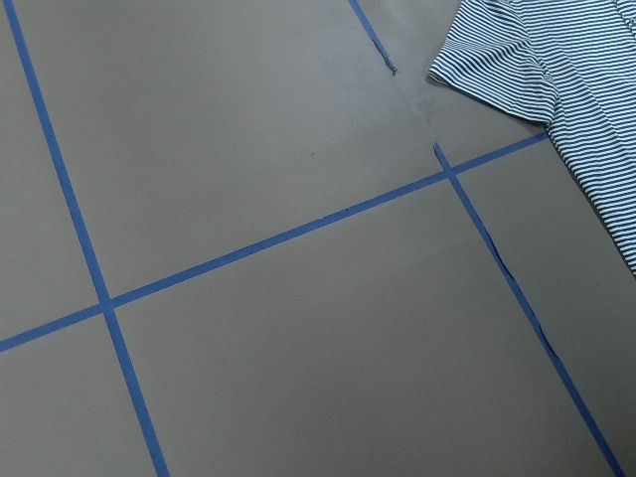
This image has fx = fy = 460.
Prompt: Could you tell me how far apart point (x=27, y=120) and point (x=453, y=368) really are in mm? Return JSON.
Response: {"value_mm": 524}

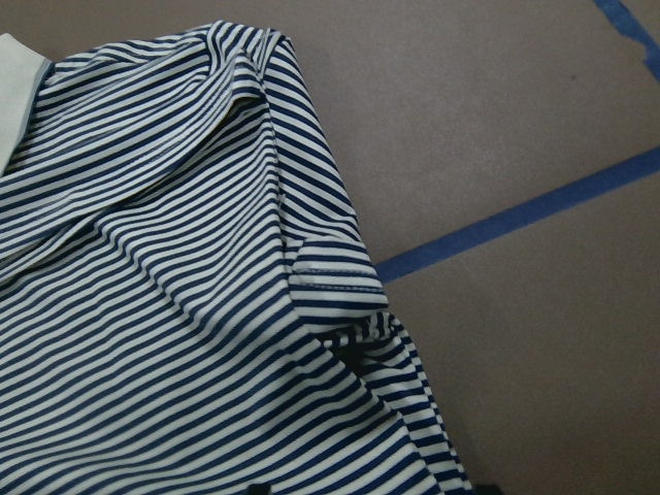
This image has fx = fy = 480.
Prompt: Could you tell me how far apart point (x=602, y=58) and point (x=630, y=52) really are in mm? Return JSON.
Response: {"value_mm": 12}

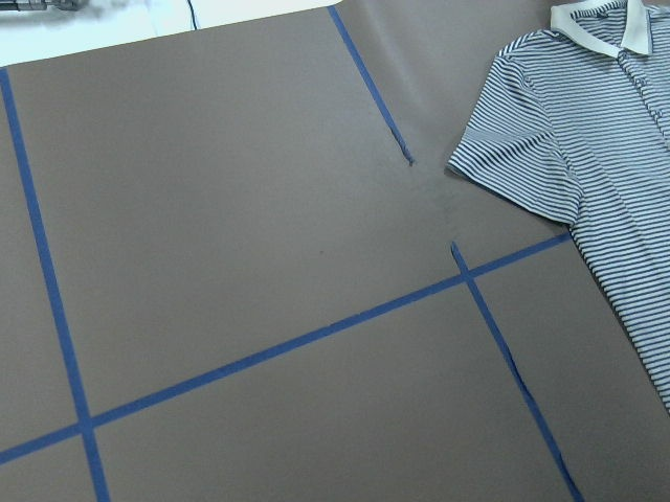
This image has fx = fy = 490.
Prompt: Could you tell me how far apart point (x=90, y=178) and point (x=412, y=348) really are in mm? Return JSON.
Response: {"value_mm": 379}

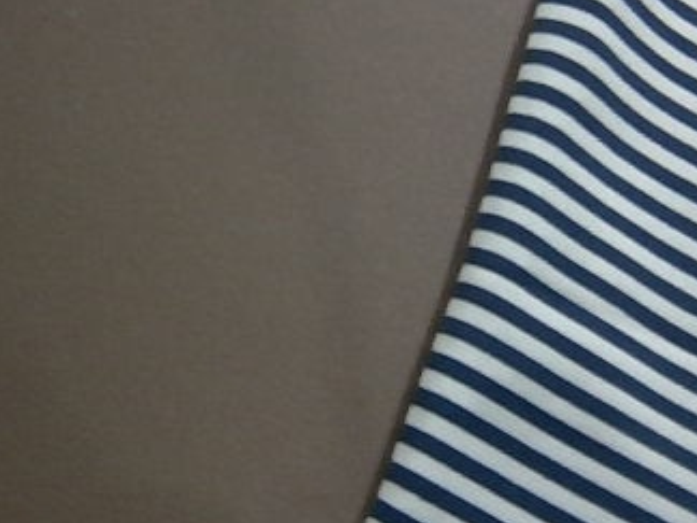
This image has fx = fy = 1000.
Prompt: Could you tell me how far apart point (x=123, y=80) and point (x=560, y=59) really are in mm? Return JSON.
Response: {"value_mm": 77}

